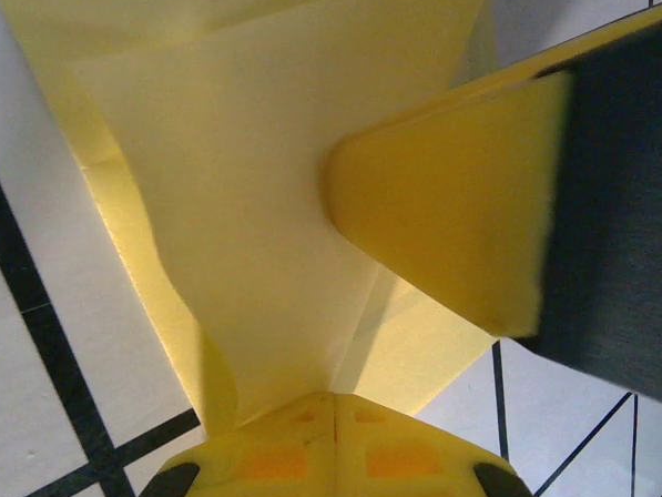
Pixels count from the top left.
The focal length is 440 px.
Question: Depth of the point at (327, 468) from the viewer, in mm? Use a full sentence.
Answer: Looking through the camera, the point at (327, 468) is about 63 mm away.

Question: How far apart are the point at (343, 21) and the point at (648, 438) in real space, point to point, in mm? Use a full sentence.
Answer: Measured in 3D, the distance from the point at (343, 21) to the point at (648, 438) is 255 mm.

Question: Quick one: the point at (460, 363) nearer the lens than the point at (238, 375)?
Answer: no

